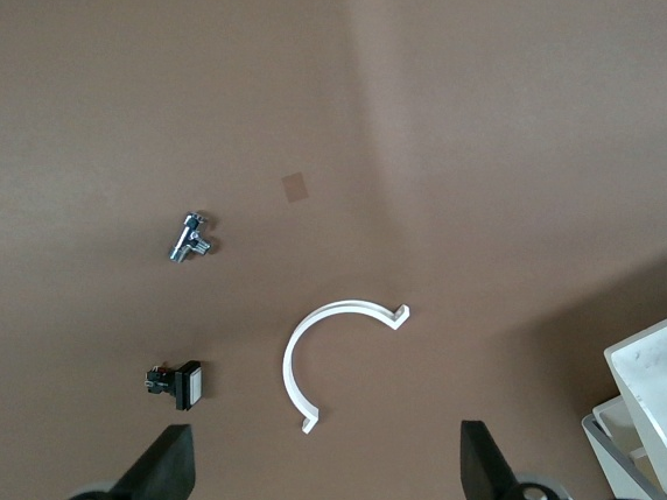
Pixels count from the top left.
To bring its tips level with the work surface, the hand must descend 15 inches.
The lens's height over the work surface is 21 inches.
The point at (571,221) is 0 inches above the work surface.
